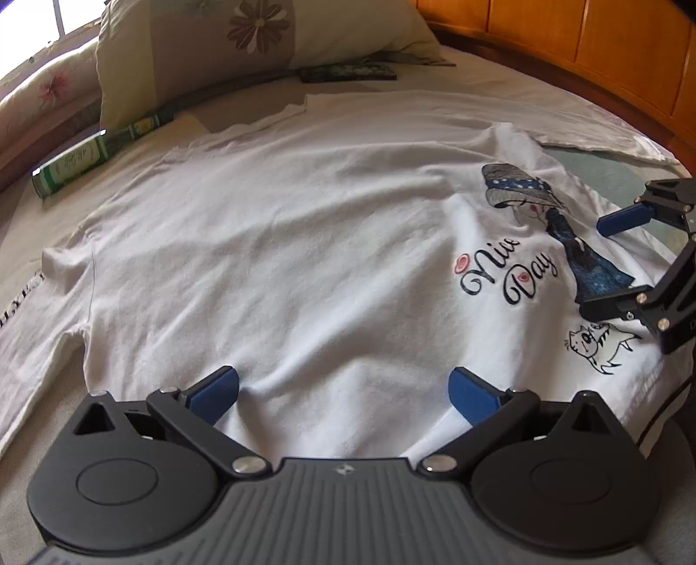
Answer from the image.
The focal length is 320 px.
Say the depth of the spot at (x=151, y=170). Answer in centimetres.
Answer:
Approximately 31.6 cm.
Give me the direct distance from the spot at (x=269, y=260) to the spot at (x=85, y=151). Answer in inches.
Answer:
Approximately 16.1 in.
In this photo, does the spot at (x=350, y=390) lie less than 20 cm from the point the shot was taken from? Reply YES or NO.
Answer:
YES.
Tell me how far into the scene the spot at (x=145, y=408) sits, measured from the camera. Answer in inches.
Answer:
Approximately 3.3 in.
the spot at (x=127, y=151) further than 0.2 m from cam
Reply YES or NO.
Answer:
YES.
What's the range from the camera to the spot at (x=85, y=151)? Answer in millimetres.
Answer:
Approximately 338 mm.
